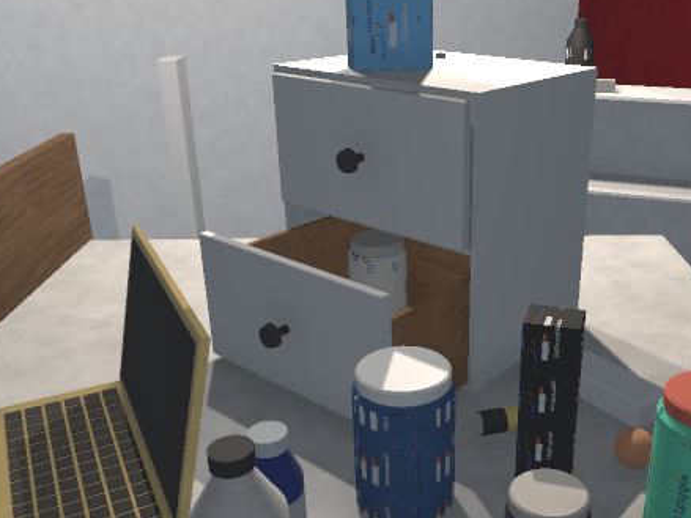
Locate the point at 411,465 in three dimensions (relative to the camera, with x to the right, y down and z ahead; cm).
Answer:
(5.6, 17.2, 64.2)

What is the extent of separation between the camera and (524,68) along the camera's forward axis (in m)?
0.911

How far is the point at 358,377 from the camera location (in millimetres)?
650

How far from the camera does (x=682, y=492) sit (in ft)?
1.892

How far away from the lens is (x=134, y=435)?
0.819m

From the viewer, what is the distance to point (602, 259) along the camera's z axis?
48.83 inches

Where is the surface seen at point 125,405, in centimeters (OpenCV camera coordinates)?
(-23.4, 15.8, 87.4)

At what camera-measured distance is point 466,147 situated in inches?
30.52

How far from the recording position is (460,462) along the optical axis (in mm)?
757

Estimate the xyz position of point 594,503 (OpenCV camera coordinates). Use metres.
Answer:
(0.228, 0.224, 0.684)

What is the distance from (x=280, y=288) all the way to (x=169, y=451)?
0.217 metres

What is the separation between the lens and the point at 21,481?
759 mm

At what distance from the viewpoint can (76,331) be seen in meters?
1.080
